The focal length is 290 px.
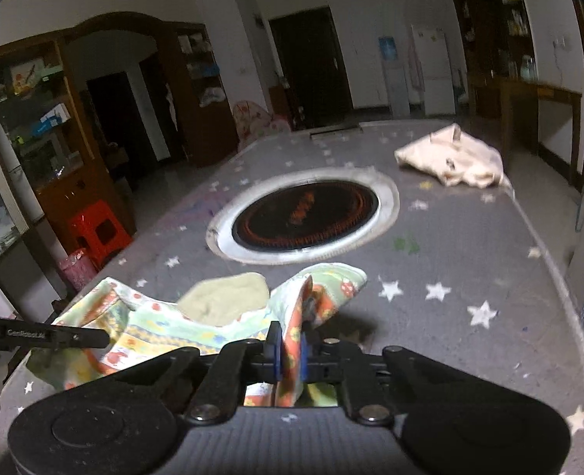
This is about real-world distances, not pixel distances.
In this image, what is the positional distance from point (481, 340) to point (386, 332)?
0.276 feet

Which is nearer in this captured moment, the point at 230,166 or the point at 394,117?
the point at 230,166

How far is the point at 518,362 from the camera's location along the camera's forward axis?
15.7 cm

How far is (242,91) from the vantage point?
3866mm

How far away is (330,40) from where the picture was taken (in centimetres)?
390.2

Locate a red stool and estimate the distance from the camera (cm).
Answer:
(95,230), 169.3 cm

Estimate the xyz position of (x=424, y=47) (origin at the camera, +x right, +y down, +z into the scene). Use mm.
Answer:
(1912, -2815, 3204)

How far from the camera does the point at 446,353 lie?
189 mm

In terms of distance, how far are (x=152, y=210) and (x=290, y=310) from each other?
314.5 centimetres

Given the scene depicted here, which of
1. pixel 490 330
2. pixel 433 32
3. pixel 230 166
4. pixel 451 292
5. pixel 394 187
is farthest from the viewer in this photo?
pixel 433 32

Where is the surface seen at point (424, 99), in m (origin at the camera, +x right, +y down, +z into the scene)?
(1.992, -2.113, 3.666)

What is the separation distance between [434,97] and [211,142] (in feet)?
10.945

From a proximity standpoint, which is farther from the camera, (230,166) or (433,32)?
(433,32)

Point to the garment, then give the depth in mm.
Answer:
[165, 327], 244 mm

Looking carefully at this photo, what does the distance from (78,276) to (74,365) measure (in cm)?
173.8

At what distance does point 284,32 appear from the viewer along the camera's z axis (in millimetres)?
3953

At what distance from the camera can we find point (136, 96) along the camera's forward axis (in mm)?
4000

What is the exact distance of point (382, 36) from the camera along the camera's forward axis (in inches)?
142.80

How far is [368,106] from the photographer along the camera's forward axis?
439.5 cm
